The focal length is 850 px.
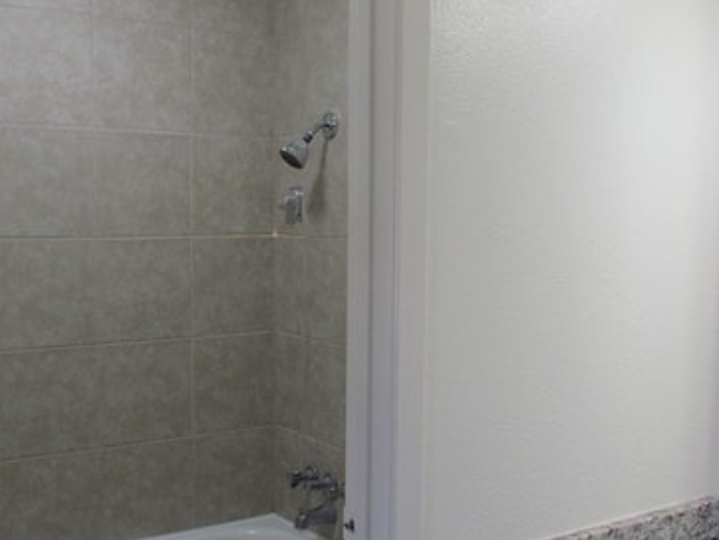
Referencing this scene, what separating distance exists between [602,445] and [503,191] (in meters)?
0.48

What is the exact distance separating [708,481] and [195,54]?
6.53ft

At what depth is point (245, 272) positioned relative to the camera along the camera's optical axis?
2.95 meters

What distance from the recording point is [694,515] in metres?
1.60

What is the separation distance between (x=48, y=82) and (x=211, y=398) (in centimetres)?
116

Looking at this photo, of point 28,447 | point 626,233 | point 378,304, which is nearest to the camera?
point 378,304

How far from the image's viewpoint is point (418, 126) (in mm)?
1220

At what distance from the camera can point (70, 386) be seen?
260cm

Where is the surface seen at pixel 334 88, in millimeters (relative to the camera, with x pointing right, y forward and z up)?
(-83, 2702, 564)

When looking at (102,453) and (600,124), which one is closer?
(600,124)

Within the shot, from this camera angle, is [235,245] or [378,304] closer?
[378,304]

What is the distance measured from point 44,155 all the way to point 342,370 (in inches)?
44.9

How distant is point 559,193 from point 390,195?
32 cm

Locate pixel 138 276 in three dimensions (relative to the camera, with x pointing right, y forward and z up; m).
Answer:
(-0.72, 2.72, -0.02)

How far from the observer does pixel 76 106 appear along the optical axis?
8.48 feet

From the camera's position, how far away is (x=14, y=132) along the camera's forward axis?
8.14 ft

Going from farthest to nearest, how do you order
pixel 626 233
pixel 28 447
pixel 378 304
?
pixel 28 447 > pixel 626 233 > pixel 378 304

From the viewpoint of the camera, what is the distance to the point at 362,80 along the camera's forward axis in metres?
1.24

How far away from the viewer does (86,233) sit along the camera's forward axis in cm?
261

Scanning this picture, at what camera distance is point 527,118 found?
1348 mm

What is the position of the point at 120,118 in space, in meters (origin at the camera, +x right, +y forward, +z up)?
(-0.76, 2.67, 0.48)

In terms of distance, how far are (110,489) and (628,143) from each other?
6.50 feet
